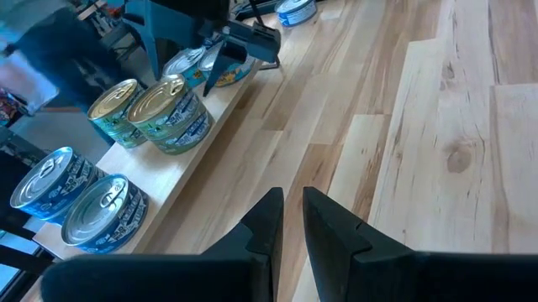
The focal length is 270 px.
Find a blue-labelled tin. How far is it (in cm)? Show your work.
Location: (290, 13)
Edge pixels: (276, 13), (314, 13)
Size in the image = 314 − 276 = 38 px
Physical size ≈ 7.7 cm
Distance from the camera = focal length × physical size ÷ size in the image = 270 × 7.7 ÷ 38 = 54.7 cm
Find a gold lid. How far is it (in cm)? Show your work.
Location: (118, 93)
Edge pixels: (88, 116), (136, 81)
Size in the image = √((136 − 88)² + (116 − 81)²) = 59 px
Physical size ≈ 8.3 cm
Distance from the camera = focal length × physical size ÷ size in the image = 270 × 8.3 ÷ 59 = 38.0 cm
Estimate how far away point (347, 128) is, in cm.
32.5
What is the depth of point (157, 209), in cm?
30.0
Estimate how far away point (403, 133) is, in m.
0.288
